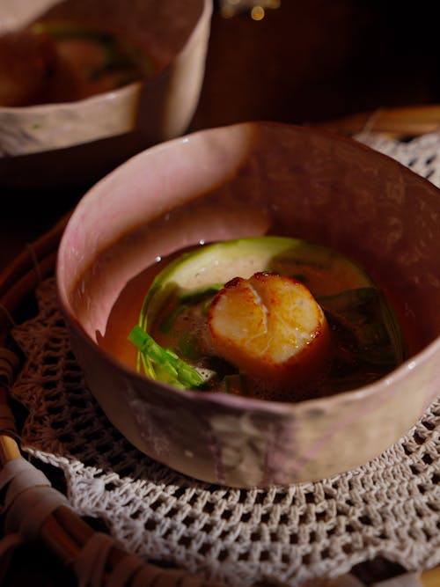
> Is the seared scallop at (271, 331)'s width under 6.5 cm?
yes
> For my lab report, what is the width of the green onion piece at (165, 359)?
My estimate is 1.0 cm.
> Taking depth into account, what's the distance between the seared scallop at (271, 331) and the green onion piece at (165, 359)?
About 3.5 cm apart.
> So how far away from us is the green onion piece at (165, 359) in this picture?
Maybe 36.3 cm.
